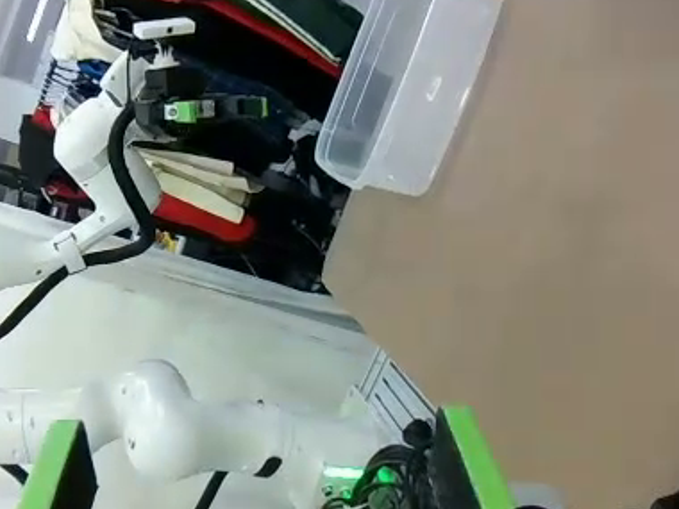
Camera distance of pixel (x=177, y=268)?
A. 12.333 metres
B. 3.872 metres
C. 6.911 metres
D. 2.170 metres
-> D
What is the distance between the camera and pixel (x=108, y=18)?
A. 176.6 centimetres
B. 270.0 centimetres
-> A
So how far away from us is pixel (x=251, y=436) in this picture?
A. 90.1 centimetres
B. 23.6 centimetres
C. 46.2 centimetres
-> A
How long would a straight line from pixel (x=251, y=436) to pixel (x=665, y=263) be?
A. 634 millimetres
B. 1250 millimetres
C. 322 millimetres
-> A
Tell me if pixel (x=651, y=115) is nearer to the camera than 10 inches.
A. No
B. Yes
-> A
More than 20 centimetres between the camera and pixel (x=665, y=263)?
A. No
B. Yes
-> B
